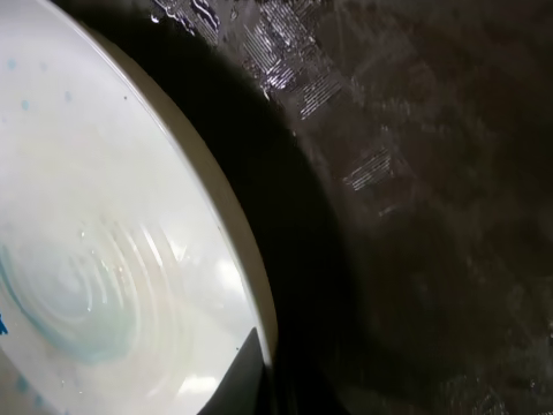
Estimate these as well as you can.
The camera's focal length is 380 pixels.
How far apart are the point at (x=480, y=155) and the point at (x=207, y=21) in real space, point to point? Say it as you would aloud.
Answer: six centimetres
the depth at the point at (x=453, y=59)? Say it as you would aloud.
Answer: six centimetres
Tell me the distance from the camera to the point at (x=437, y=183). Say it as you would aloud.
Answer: seven centimetres
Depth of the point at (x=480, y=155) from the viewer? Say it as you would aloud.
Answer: seven centimetres
